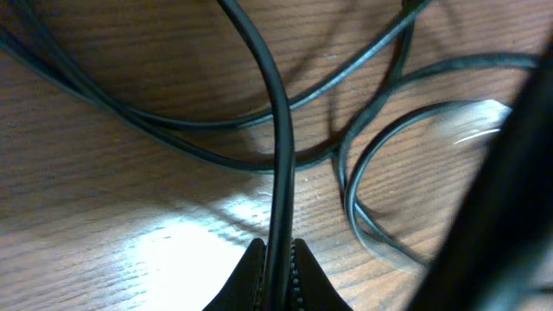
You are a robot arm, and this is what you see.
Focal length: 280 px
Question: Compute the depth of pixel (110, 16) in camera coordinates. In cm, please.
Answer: 8.5 centimeters

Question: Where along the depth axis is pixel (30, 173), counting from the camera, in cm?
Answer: 8.7 centimeters

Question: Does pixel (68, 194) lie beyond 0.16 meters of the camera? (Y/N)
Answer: N

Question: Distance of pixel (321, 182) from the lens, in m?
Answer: 0.129 meters

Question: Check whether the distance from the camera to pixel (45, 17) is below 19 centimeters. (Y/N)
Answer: Y

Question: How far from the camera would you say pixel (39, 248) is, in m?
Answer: 0.093 meters

